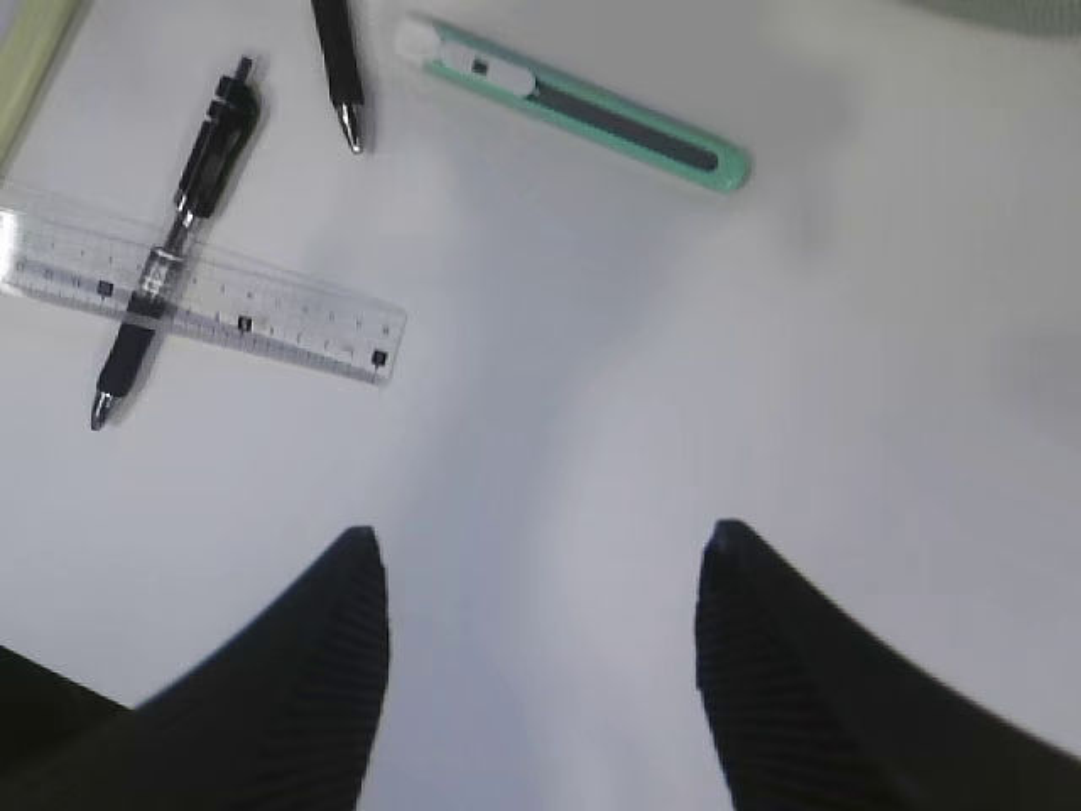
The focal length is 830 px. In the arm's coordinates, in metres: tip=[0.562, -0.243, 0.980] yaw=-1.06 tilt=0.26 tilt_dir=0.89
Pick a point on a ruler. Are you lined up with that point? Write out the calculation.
Ruler: at (73, 257)
Going straight down, the gripper lands at: (577, 348)
Gap right in the picture ≈ -0.189 m
Gap up in the picture ≈ 0.034 m
Picture right, in the arm's axes = (cos(yaw), sin(yaw)) = (cos(-1.06), sin(-1.06)) = (0.489, -0.872)
Picture up, in the arm's axes = (-sin(yaw), cos(yaw)) = (0.872, 0.489)
Move = gap right * picture right + gap up * picture up = -0.189 * (0.489, -0.872) + 0.034 * (0.872, 0.489) = (-0.063, 0.181) m
New position = tip + move = (0.562, -0.243) + (-0.063, 0.181) = (0.499, -0.062) m
Distance to move = sqrt((-0.063)^2 + 0.181^2) = 0.192 m
Lined up (within 0.02 m)? 0.192 >= 0.02, so no
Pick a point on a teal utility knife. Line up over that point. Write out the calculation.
Teal utility knife: at (467, 59)
Going straight down, the gripper lands at: (577, 348)
Gap right in the picture ≈ -0.039 m
Gap up in the picture ≈ 0.101 m
Picture right, in the arm's axes = (cos(yaw), sin(yaw)) = (cos(-1.06), sin(-1.06)) = (0.489, -0.872)
Picture up, in the arm's axes = (-sin(yaw), cos(yaw)) = (0.872, 0.489)
Move = gap right * picture right + gap up * picture up = -0.039 * (0.489, -0.872) + 0.101 * (0.872, 0.489) = (0.069, 0.083) m
New position = tip + move = (0.562, -0.243) + (0.069, 0.083) = (0.631, -0.160) m
Distance to move = sqrt(0.069^2 + 0.083^2) = 0.108 m
Lined up already (within 0.02 m)? 0.108 >= 0.02, so no
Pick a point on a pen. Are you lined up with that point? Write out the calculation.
Pen: at (233, 108)
Going straight down, the gripper lands at: (577, 348)
Gap right in the picture ≈ -0.121 m
Gap up in the picture ≈ 0.085 m
Picture right, in the arm's axes = (cos(yaw), sin(yaw)) = (cos(-1.06), sin(-1.06)) = (0.489, -0.872)
Picture up, in the arm's axes = (-sin(yaw), cos(yaw)) = (0.872, 0.489)
Move = gap right * picture right + gap up * picture up = -0.121 * (0.489, -0.872) + 0.085 * (0.872, 0.489) = (0.015, 0.147) m
New position = tip + move = (0.562, -0.243) + (0.015, 0.147) = (0.577, -0.096) m
Distance to move = sqrt(0.015^2 + 0.147^2) = 0.148 m
Lined up (within 0.02 m)? 0.148 >= 0.02, so no
